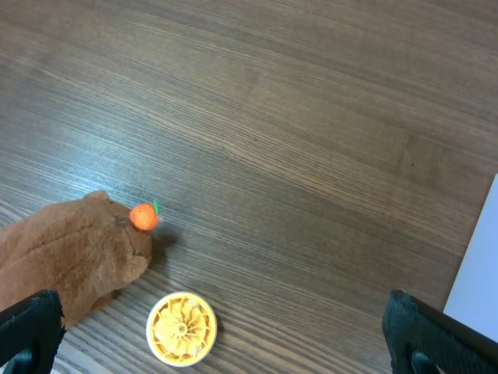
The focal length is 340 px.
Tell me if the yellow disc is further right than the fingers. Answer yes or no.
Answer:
No
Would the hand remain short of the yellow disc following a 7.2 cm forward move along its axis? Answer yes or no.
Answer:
Yes
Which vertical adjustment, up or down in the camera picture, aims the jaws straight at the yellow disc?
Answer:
Down
